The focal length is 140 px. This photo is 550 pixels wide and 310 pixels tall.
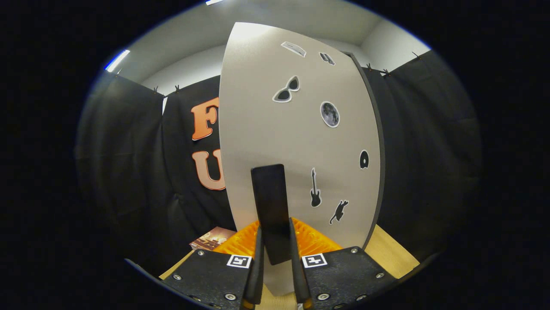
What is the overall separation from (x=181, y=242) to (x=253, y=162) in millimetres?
1145

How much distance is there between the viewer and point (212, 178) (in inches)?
33.41

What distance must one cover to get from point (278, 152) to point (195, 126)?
2.994ft

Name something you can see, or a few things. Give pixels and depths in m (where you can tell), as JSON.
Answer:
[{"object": "leaping cat", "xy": [339, 211]}, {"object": "printed booklet", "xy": [211, 239], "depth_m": 0.552}, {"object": "moon", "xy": [329, 114]}, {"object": "shoe cabinet door", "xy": [296, 142], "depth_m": 0.174}, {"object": "flat black handle", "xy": [271, 206], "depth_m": 0.147}, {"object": "guitar", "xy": [314, 191]}]

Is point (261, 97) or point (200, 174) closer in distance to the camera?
point (261, 97)

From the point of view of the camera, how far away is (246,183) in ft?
0.48

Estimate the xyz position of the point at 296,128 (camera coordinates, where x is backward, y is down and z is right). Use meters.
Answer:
(-0.174, -0.047, 0.022)

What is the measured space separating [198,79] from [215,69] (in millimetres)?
165

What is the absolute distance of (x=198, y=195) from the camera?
0.87 meters

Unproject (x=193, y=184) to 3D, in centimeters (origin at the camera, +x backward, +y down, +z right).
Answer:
(-86.7, 19.7, -61.4)

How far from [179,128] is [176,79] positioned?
0.64 m

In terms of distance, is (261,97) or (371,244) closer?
(261,97)

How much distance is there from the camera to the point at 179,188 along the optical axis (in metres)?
0.83

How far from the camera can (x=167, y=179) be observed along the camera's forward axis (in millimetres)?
796

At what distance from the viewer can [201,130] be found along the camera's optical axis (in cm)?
82.4

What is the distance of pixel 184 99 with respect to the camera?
2.694ft

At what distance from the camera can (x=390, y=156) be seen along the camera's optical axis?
753 millimetres

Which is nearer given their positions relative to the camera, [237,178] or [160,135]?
[237,178]
